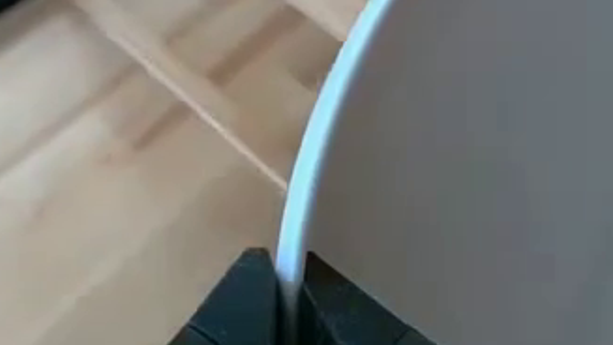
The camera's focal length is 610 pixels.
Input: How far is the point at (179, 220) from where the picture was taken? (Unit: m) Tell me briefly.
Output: The point at (179, 220) sits 0.344 m from the camera.
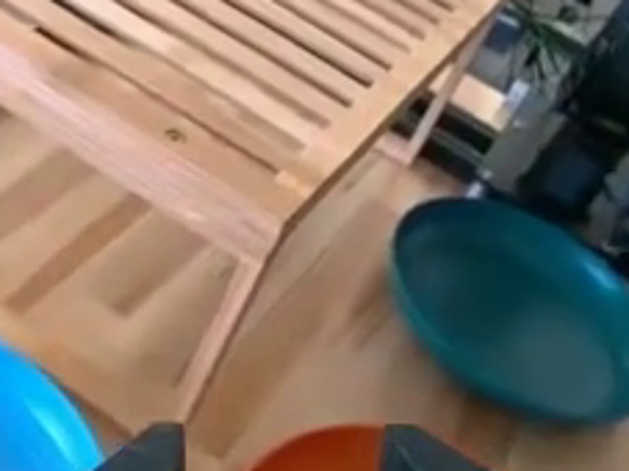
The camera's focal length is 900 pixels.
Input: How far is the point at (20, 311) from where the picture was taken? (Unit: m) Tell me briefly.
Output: The point at (20, 311) sits 0.476 m from the camera.
